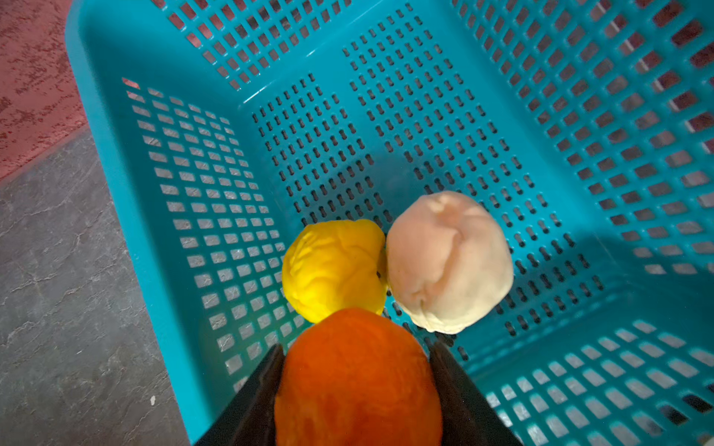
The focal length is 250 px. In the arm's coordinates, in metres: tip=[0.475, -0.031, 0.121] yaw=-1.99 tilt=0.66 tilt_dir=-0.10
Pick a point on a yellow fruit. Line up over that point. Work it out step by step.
Yellow fruit: pixel (333, 268)
Spot straight below the gripper: (350, 359)
Error right in the image ≈ -0.019 m
Error up in the image ≈ 0.030 m
Image right, in the arm's axes = (cos(yaw), sin(yaw)) = (cos(-1.99), sin(-1.99)) = (-0.407, -0.913)
Image up, in the arm's axes = (-sin(yaw), cos(yaw)) = (0.913, -0.407)
Move = error right × image right + error up × image up = -0.019 × (-0.407, -0.913) + 0.030 × (0.913, -0.407) = (0.035, 0.005) m
Goal = tip + move = (0.475, -0.031) + (0.035, 0.005) = (0.510, -0.026) m
Length of the move = √(0.035² + 0.005²) = 0.035 m
Lined up to begin with (within 0.02 m)? 0.035 ≥ 0.02, so no
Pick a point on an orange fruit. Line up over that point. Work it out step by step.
Orange fruit: pixel (357, 389)
Spot straight below the gripper: (350, 359)
Error right in the image ≈ 0.008 m
Error up in the image ≈ 0.002 m
Image right, in the arm's axes = (cos(yaw), sin(yaw)) = (cos(-1.99), sin(-1.99)) = (-0.407, -0.913)
Image up, in the arm's axes = (-sin(yaw), cos(yaw)) = (0.913, -0.407)
Move = error right × image right + error up × image up = 0.008 × (-0.407, -0.913) + 0.002 × (0.913, -0.407) = (-0.001, -0.008) m
Goal = tip + move = (0.475, -0.031) + (-0.001, -0.008) = (0.474, -0.039) m
Length of the move = √((-0.001)² + (-0.008)²) = 0.008 m
Lined up to begin with (within 0.02 m)? 0.008 < 0.02, so yes
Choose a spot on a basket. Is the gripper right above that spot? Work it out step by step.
Basket: pixel (116, 162)
Spot straight below the gripper: (350, 359)
Error right in the image ≈ -0.120 m
Error up in the image ≈ 0.081 m
Image right, in the arm's axes = (cos(yaw), sin(yaw)) = (cos(-1.99), sin(-1.99)) = (-0.407, -0.913)
Image up, in the arm's axes = (-sin(yaw), cos(yaw)) = (0.913, -0.407)
Move = error right × image right + error up × image up = -0.120 × (-0.407, -0.913) + 0.081 × (0.913, -0.407) = (0.123, 0.077) m
Goal = tip + move = (0.475, -0.031) + (0.123, 0.077) = (0.598, 0.046) m
Length of the move = √(0.123² + 0.077²) = 0.145 m
Lined up (within 0.02 m)? 0.145 ≥ 0.02, so no
